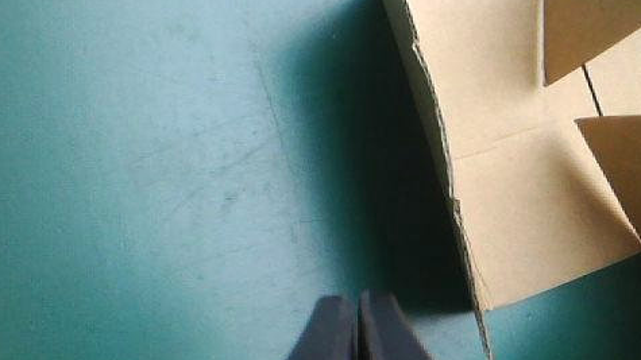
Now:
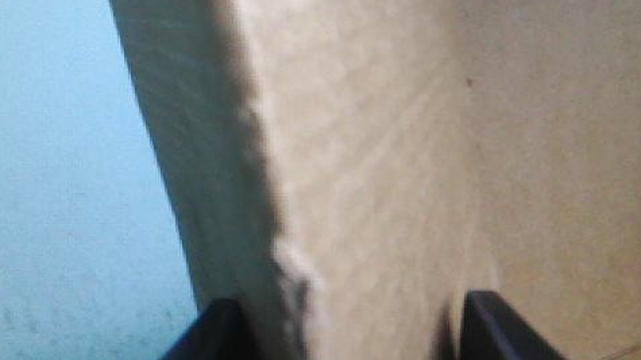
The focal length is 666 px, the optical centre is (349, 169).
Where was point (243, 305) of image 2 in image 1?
on the gripper
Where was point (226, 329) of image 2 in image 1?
on the gripper
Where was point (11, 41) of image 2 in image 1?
out of view
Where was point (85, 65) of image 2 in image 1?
out of view
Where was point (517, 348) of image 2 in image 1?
on the gripper
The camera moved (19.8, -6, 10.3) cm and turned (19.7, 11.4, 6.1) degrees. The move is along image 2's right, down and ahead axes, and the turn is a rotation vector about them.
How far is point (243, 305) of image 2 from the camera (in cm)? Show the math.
In image 1: it moves with the camera, so can't triangulate
Estimated depth ≈ 10.6 cm
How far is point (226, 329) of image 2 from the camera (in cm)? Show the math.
In image 1: it moves with the camera, so can't triangulate
Estimated depth ≈ 10.1 cm
